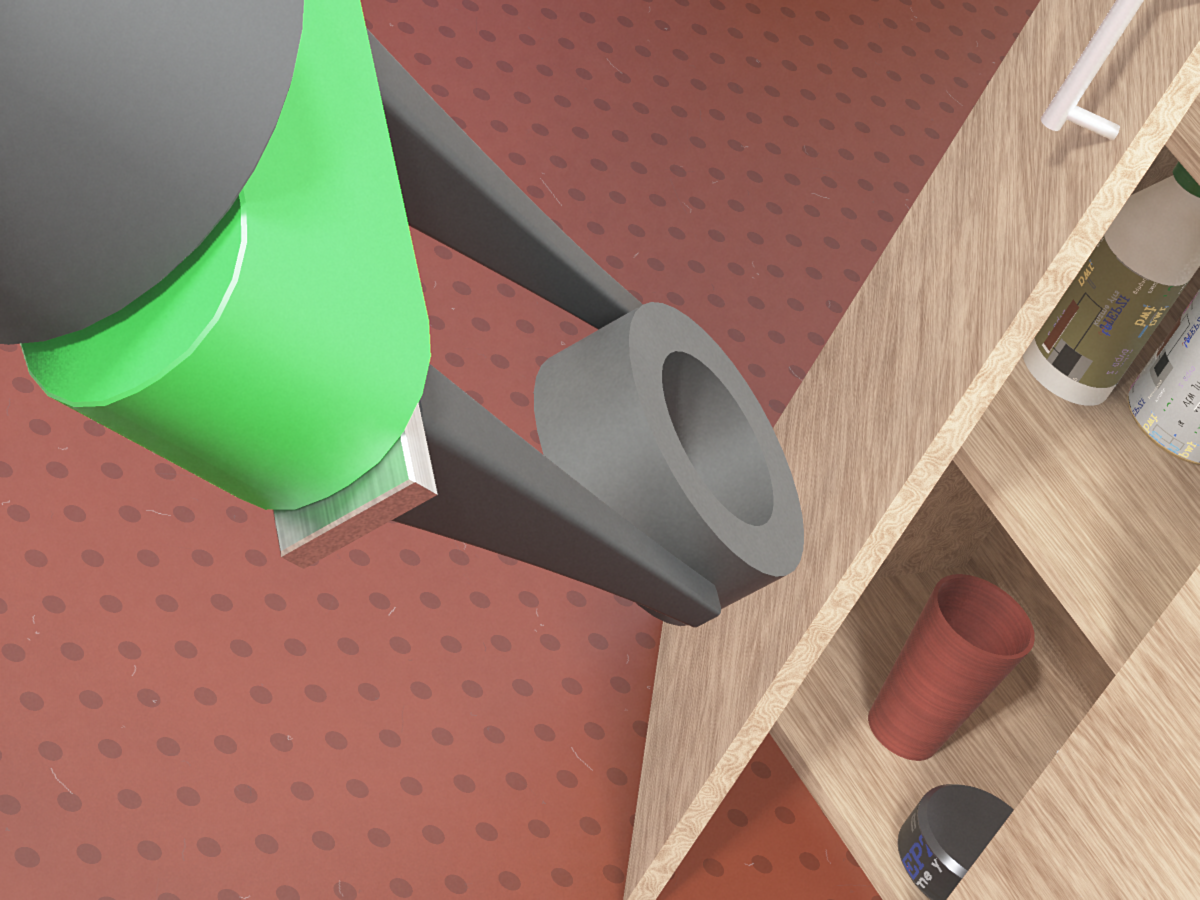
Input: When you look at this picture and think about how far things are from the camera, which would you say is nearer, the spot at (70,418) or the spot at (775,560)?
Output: The spot at (775,560).
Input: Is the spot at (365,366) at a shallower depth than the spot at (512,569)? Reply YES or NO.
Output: YES.
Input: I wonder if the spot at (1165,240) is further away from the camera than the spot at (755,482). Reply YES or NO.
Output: YES.
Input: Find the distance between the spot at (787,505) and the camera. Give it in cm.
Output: About 57.1 cm.
